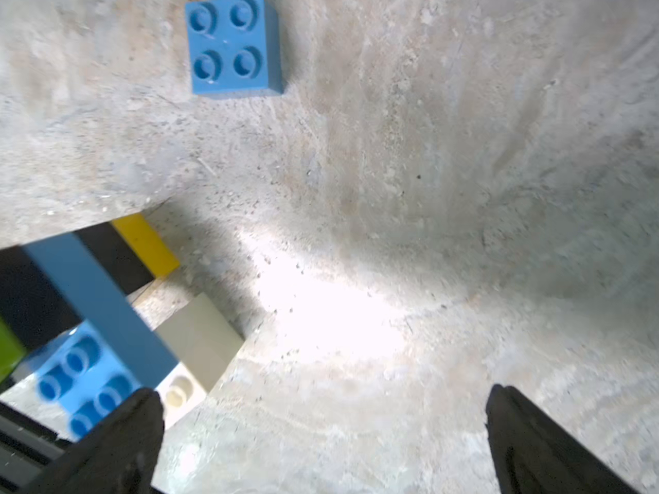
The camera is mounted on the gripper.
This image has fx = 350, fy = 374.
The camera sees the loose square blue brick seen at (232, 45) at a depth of 13.1 cm.
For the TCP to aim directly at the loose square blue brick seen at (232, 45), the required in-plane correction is 3.3 cm to the left and 8.1 cm up.
